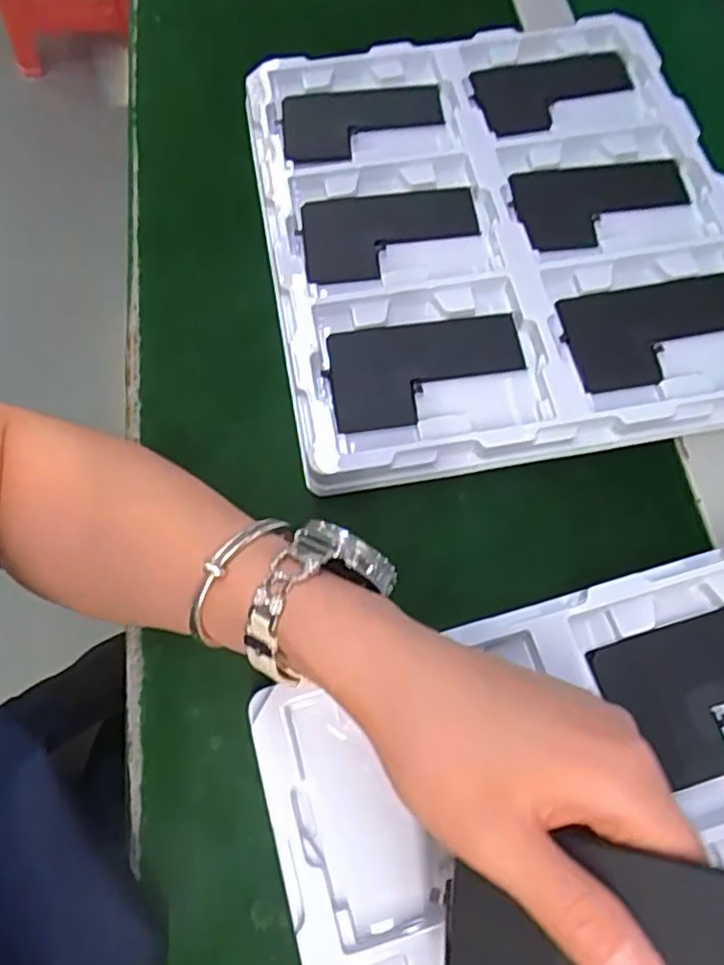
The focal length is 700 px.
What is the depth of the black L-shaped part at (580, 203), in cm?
42.2
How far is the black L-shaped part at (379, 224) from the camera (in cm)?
41.7
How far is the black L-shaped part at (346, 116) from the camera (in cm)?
45.3
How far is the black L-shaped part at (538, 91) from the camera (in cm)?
46.1
